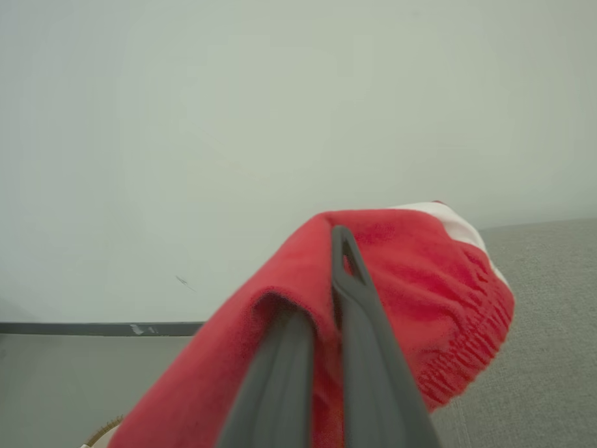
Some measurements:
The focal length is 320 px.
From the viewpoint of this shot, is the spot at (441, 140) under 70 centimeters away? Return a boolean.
True

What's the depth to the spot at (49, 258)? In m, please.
It's roughly 0.767 meters from the lens.

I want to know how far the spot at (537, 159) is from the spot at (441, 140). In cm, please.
Estimated: 14.3 centimeters.

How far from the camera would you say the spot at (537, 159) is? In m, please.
0.450 meters.

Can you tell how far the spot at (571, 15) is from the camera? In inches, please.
Looks like 13.9 inches.

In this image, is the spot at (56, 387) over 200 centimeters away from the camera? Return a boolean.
False

